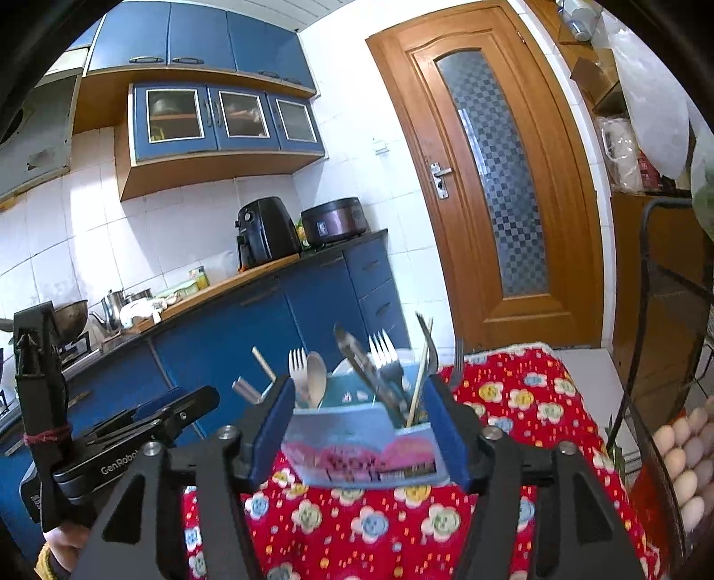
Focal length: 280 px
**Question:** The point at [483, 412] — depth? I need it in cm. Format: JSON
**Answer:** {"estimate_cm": 33.8}

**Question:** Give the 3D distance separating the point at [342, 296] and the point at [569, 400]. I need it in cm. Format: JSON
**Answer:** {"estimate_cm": 95.1}

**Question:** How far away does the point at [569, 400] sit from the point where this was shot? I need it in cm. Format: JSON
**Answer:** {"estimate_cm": 27.5}

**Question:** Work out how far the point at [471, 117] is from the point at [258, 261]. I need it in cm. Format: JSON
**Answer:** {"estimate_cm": 117.8}

